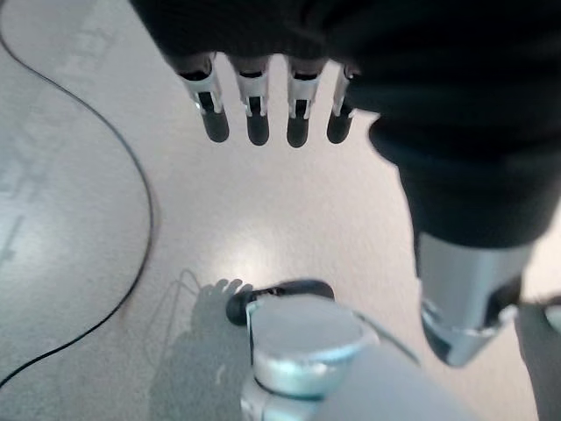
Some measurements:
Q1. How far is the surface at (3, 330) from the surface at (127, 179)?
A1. Estimated: 28.2cm.

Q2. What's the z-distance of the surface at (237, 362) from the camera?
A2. 43.5cm, roughly.

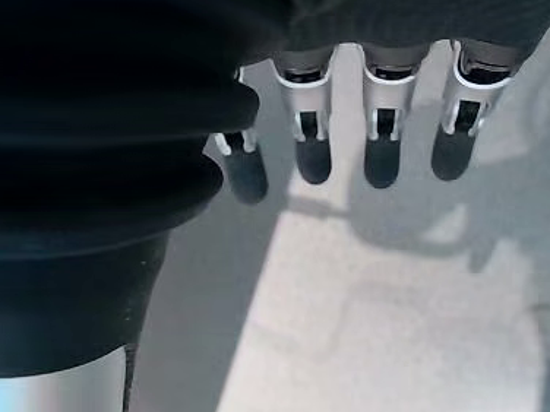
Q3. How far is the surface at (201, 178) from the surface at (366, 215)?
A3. Estimated: 42.6cm.

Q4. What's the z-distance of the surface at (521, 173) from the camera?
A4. 42.0cm, roughly.

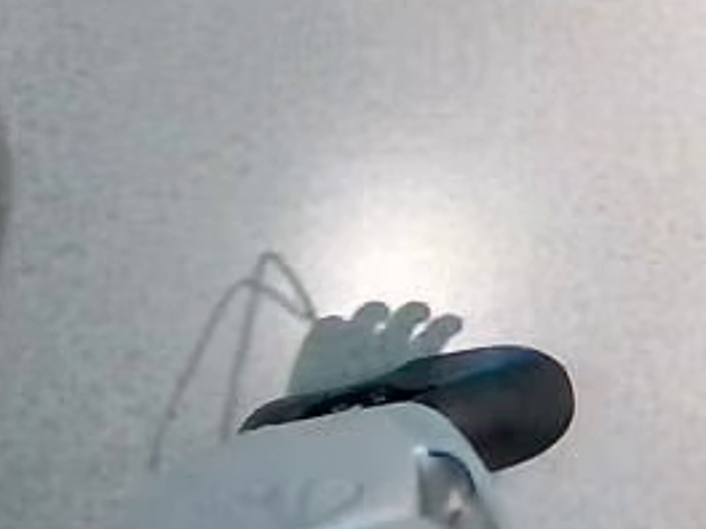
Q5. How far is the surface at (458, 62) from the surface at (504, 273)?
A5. Estimated: 13.6cm.

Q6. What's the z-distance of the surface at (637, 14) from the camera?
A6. 51.0cm, roughly.

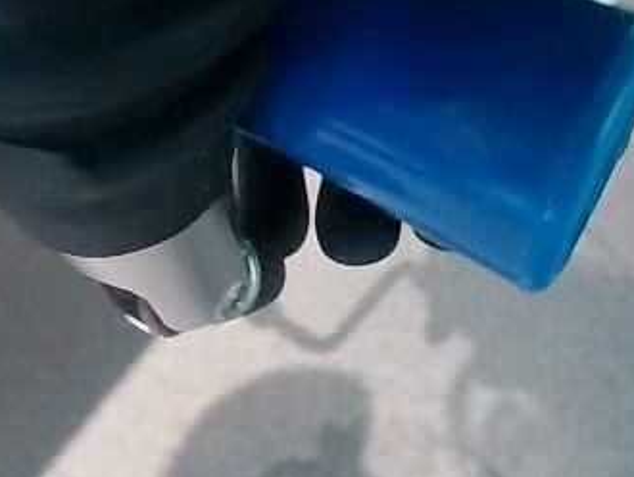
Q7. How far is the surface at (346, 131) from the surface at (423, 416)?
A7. Estimated: 32.4cm.

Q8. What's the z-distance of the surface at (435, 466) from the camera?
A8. 36.0cm, roughly.

